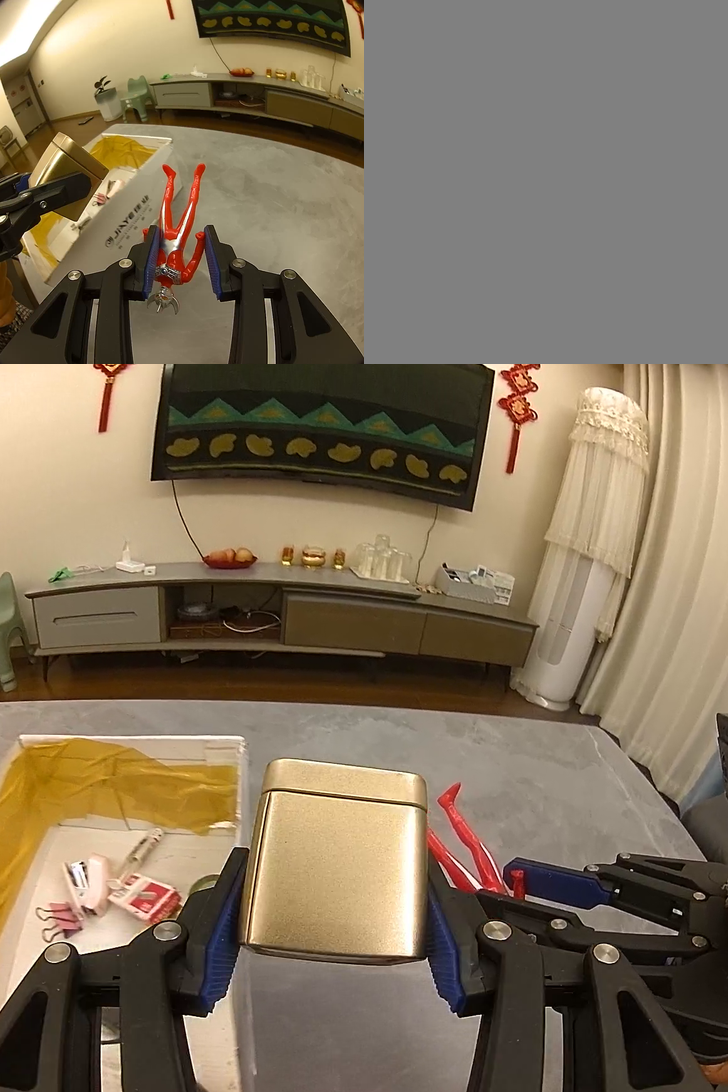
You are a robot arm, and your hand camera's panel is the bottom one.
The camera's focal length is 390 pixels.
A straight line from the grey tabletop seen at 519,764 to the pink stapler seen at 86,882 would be 22.9in long.
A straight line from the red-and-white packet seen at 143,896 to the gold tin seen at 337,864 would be 9.8in long.
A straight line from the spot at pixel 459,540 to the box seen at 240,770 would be 73.4in long.
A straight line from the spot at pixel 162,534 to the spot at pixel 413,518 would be 45.5in long.
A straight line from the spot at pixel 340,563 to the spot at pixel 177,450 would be 36.3in long.
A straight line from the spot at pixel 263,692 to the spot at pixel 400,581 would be 30.4in long.
